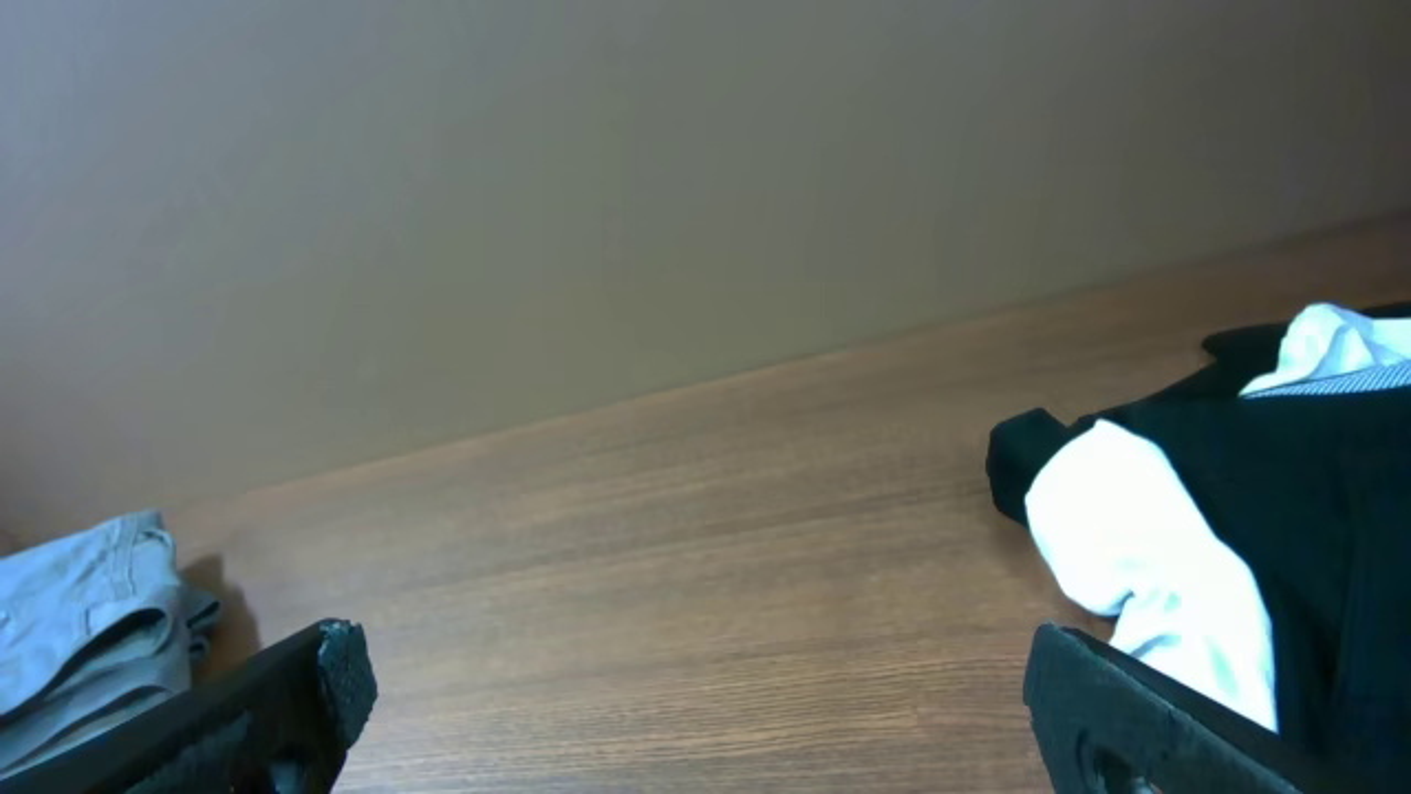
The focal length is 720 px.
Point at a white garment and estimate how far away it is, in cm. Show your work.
Location: (1143, 565)
Edges: (1115, 627), (1225, 546)
Apparent size = √((1225 - 1115)² + (627 - 546)²) = 137 px
Real size ≈ 5.3 cm
Depth = focal length × real size / apparent size = 720 × 5.3 / 137 = 27.9 cm
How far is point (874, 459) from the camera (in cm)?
45.7
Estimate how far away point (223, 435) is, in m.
0.74
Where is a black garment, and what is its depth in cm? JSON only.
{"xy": [1290, 464], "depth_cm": 32.0}
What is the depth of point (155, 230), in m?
0.63
